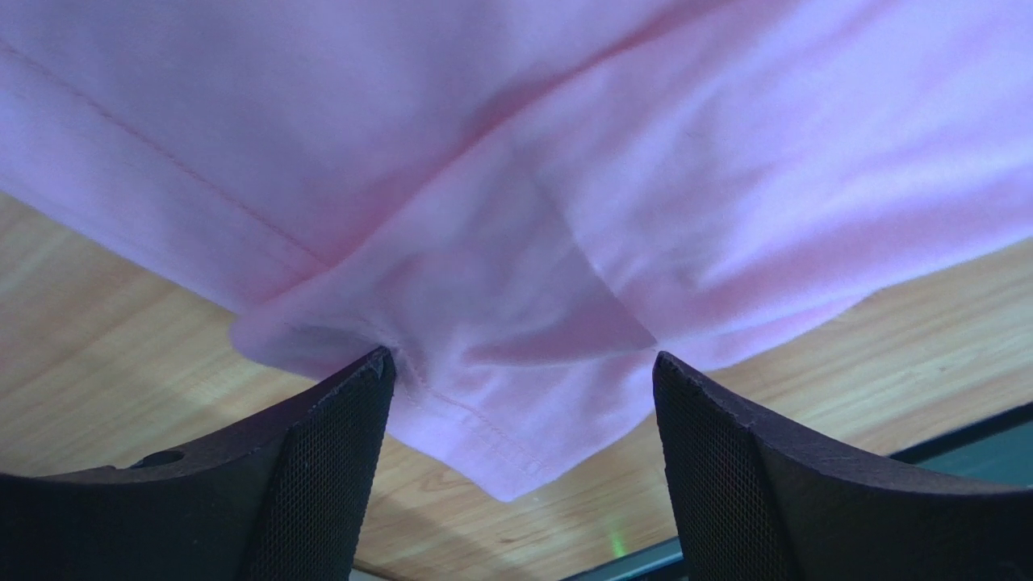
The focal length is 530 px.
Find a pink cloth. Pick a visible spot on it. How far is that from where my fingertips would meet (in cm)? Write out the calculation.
Where the fingertips would meet: at (521, 362), depth ~ 14.9 cm
Pink cloth: at (533, 190), depth ~ 12.1 cm
Ahead = object depth - fingertip depth = 12.1 - 14.9 = -2.8 cm
Right of the fingertips ~ 0.3 cm
Down from the fingertips ~ -4.3 cm
Straight-line distance = sqrt(ahead**2 + right**2 + down**2) = sqrt((-2.8)**2 + 0.3**2 + (-4.3)**2) = 5.1 cm
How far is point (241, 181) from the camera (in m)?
0.112
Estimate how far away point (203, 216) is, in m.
0.115
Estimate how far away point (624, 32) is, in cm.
10.2
